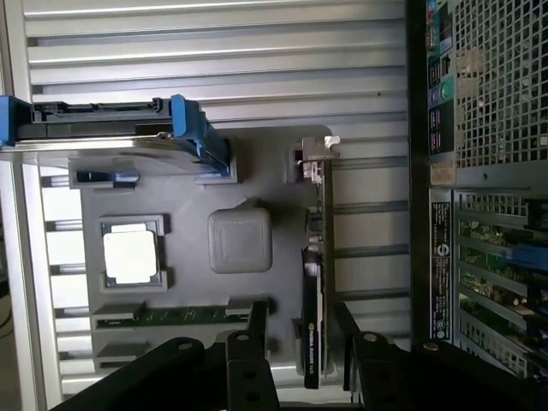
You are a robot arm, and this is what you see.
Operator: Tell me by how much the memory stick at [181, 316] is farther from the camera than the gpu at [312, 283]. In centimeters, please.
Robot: The memory stick at [181, 316] sits deeper in the scene than the gpu at [312, 283], by 5.8 cm.
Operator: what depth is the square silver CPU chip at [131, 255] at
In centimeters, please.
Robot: Looking through the camera, the square silver CPU chip at [131, 255] is about 27.6 cm away.
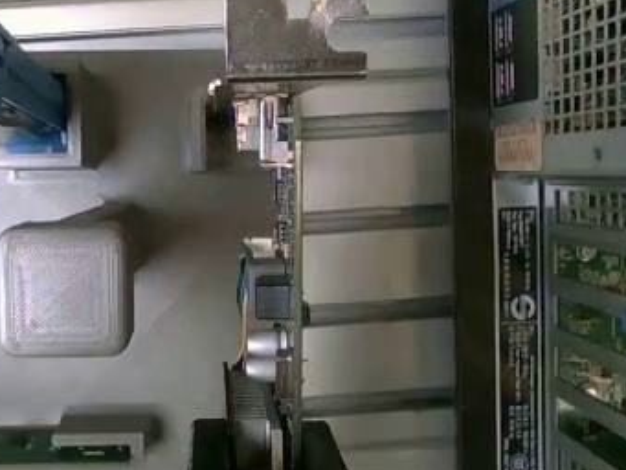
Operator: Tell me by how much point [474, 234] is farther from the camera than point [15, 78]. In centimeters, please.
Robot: Point [474, 234] sits deeper in the scene than point [15, 78], by 12.5 cm.
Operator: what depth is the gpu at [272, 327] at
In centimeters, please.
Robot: Looking through the camera, the gpu at [272, 327] is about 14.8 cm away.
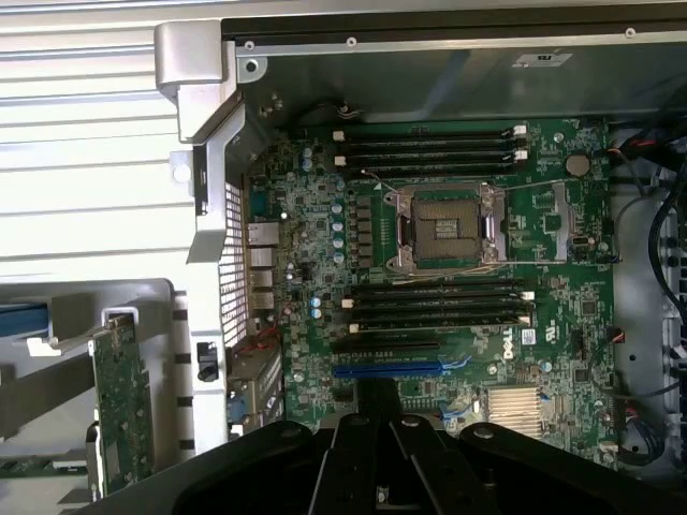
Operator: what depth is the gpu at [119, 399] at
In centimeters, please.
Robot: Looking through the camera, the gpu at [119, 399] is about 31.6 cm away.
